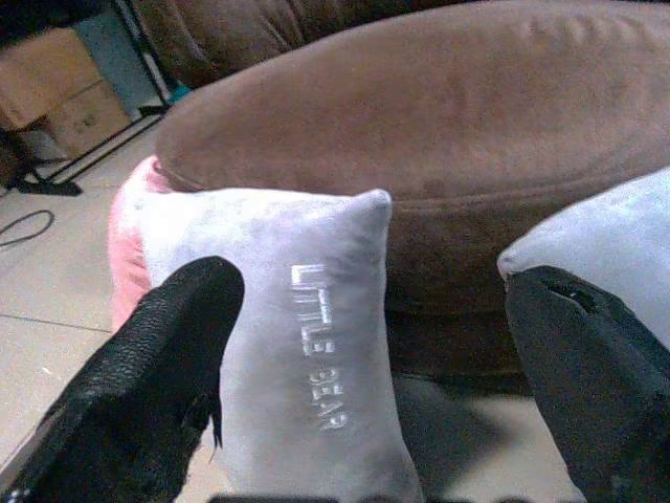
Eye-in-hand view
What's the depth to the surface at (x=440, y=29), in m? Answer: 0.488
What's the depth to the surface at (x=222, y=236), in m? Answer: 0.332
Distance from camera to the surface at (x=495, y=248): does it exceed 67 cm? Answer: Nope
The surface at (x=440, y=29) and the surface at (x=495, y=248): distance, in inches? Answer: 11.3
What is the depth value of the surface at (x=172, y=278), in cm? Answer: 8.3
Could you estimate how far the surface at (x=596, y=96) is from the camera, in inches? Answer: 13.1
